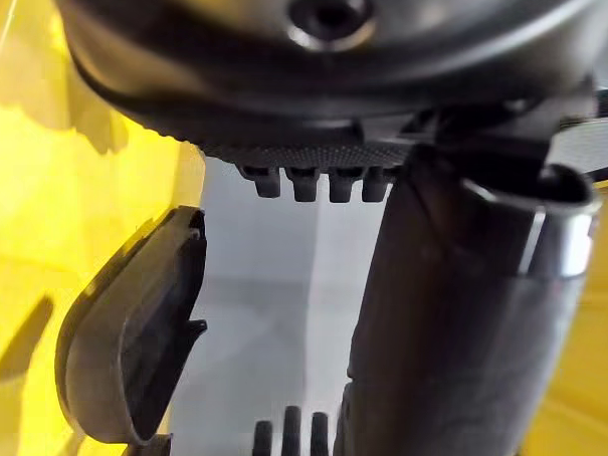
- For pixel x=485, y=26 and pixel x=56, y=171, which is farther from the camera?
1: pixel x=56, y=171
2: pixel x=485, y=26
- 1: pixel x=56, y=171
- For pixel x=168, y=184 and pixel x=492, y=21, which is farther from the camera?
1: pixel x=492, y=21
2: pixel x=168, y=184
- 2: pixel x=168, y=184
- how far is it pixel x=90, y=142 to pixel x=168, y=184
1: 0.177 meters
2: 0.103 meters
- 1: 0.177 meters
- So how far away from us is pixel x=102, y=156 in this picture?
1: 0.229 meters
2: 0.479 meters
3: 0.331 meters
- 1: 0.229 meters
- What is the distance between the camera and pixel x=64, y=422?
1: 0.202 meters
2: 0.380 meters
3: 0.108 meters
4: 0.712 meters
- 1: 0.202 meters
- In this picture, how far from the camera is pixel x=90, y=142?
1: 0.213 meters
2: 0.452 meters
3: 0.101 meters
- 1: 0.213 meters
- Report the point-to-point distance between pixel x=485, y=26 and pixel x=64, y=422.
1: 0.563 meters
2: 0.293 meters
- 2: 0.293 meters
